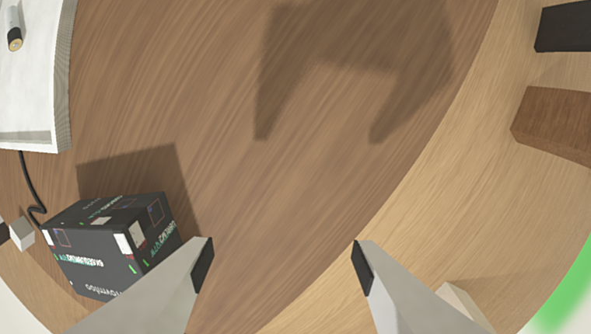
Q: Let me know the depth of the box at 111,241. In cm, please. Round it.
A: approx. 11 centimetres
Q: Let me know the depth of the cube at 31,230. In cm, please. Round it.
A: approx. 17 centimetres
Q: Let me know the depth of the spot at pixel 431,63. In cm, please. Round it.
A: approx. 14 centimetres
Q: Let me know the depth of the spot at pixel 530,64. In cm, please. Round it.
A: approx. 69 centimetres
